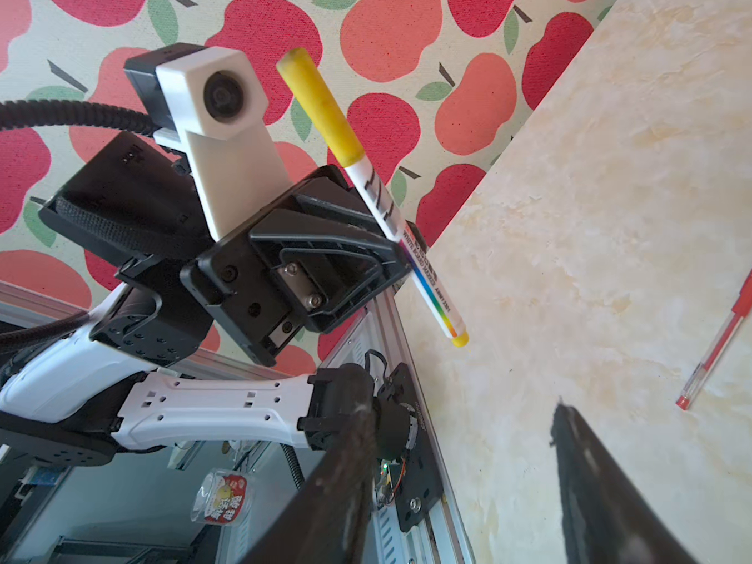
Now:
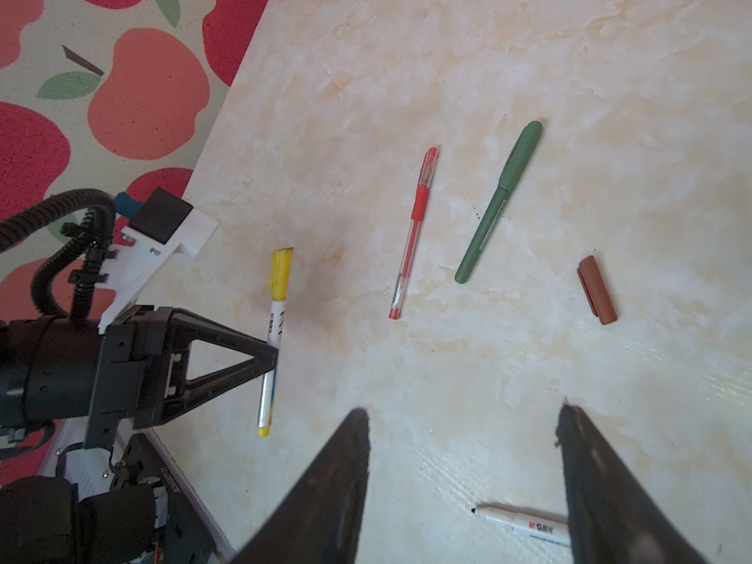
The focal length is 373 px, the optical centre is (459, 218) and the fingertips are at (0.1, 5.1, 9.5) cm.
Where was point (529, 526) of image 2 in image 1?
out of view
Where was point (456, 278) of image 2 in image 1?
out of view
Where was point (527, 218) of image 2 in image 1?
out of view
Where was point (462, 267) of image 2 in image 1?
out of view
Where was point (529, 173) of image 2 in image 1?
out of view
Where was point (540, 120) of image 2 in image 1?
out of view
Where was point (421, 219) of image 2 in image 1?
[744, 315]
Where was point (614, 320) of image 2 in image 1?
out of view
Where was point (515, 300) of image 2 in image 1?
out of view
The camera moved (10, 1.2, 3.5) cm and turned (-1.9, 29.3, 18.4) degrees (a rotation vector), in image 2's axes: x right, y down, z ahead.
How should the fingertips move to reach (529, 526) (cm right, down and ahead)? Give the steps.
Match in image 1: out of view, so can't triangulate
Depth ≈ 23.6 cm
Right of the camera ≈ 4.4 cm
Down from the camera ≈ 18.2 cm
Offset = (right, down, depth) - fingertips = (4.4, 18.2, 23.6) - (0.1, 5.1, 9.5) = (4.3, 13.1, 14.1) cm
Between the fingers? no
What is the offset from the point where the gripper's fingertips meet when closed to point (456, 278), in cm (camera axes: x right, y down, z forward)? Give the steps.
Match in image 1: out of view, so can't triangulate
Depth ≈ 30.6 cm
Right of the camera ≈ -0.2 cm
Down from the camera ≈ 4.5 cm
Offset = (right, down, depth) - fingertips = (-0.2, 4.5, 30.6) - (0.1, 5.1, 9.5) = (-0.3, -0.6, 21.1) cm
Between the fingers? no
